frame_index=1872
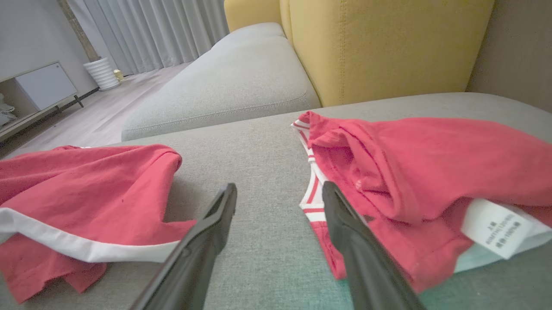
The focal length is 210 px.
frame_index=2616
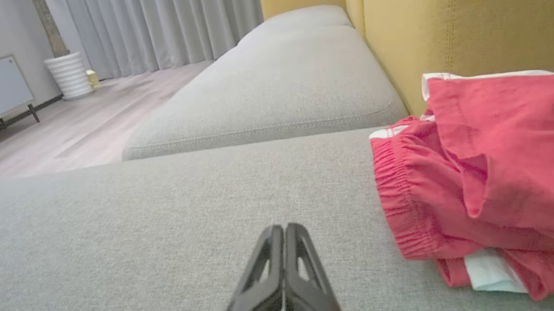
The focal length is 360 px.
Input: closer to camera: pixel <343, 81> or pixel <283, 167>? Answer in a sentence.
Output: That's pixel <283, 167>.
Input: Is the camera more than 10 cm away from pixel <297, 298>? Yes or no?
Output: no
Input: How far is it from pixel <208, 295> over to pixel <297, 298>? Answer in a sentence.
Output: That's roughly 16 cm.
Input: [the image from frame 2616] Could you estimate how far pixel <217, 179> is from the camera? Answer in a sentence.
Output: It's 37 cm away.
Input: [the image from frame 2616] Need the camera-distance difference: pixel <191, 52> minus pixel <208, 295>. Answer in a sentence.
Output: The gap is 365 cm.
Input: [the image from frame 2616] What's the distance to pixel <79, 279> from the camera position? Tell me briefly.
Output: Close to 26 cm.
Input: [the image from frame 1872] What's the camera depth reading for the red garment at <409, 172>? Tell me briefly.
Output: 14 cm, roughly.
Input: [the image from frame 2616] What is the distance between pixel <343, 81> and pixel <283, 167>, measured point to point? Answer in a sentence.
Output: That's roughly 41 cm.
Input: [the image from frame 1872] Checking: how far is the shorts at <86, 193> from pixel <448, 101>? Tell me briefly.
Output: About 46 cm apart.
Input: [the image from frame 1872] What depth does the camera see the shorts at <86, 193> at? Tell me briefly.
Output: Around 16 cm.
